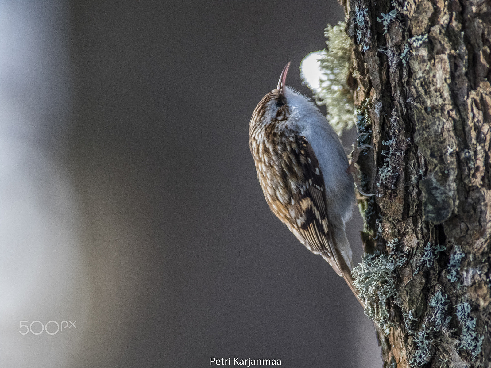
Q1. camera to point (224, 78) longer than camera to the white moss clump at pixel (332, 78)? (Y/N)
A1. Y.

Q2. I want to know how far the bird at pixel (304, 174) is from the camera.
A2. 20.8 cm.

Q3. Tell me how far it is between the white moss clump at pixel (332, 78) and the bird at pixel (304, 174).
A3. 4.9 cm.

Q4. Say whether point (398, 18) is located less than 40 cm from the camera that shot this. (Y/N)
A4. Y.

